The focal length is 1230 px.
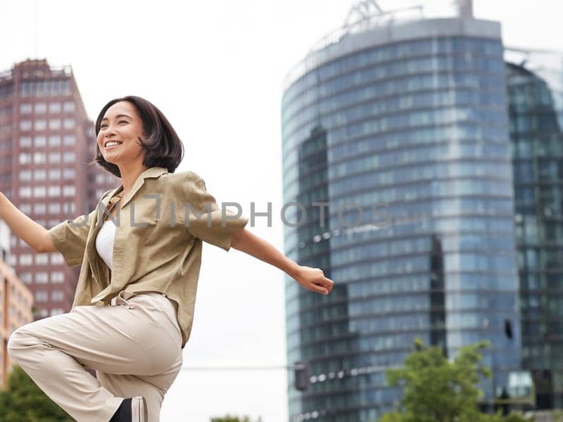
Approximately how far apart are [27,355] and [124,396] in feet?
1.45

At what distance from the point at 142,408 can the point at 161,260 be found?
560mm

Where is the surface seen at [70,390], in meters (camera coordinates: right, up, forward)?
(-0.76, -0.65, 4.41)

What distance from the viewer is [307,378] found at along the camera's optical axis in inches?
1480

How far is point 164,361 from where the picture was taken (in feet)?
15.0

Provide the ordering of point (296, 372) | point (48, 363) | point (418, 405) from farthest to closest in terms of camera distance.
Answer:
point (418, 405) → point (296, 372) → point (48, 363)

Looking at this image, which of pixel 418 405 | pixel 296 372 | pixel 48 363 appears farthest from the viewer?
pixel 418 405

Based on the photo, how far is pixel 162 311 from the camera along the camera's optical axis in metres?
4.55

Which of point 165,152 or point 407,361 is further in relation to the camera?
point 407,361

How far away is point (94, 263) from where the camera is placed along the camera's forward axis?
4785 millimetres

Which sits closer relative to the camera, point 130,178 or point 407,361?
point 130,178

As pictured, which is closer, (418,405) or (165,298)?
(165,298)

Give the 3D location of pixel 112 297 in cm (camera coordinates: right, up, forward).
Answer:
(-63, -32, 458)

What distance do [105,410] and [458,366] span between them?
5096cm

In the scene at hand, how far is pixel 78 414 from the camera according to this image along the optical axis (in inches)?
173

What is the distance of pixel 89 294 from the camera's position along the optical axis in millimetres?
4784

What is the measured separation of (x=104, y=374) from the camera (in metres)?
4.70

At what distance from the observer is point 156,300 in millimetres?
4554

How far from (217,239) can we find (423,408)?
50386 millimetres

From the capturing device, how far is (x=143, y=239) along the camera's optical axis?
15.1 ft

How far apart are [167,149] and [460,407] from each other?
49565 millimetres

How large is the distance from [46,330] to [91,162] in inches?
36.7

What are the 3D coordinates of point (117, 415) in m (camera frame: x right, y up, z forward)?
(-0.59, -0.73, 4.37)
